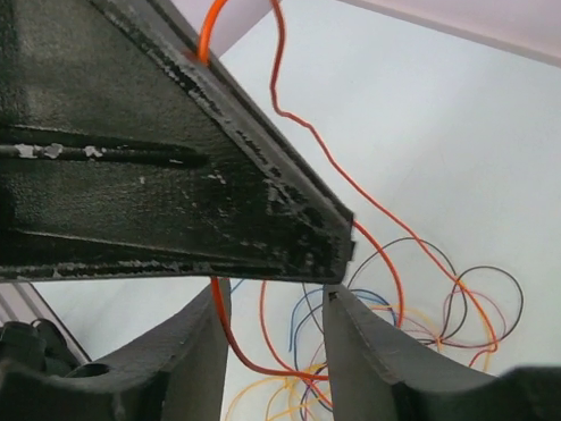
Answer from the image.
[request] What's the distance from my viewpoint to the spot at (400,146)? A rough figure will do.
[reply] 0.61 m
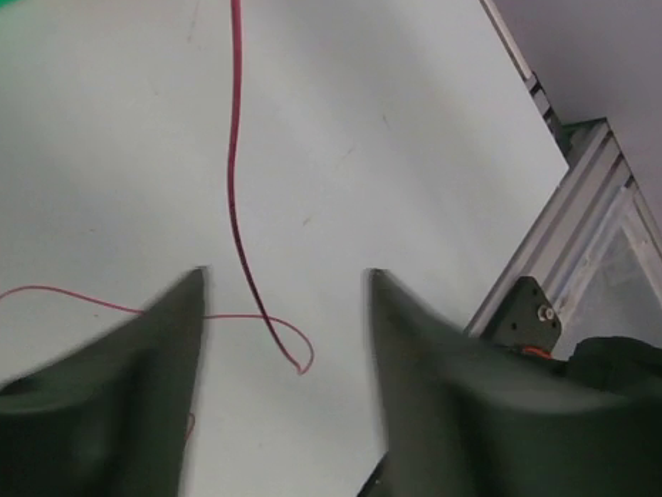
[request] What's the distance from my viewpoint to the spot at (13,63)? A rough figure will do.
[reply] 0.27 m
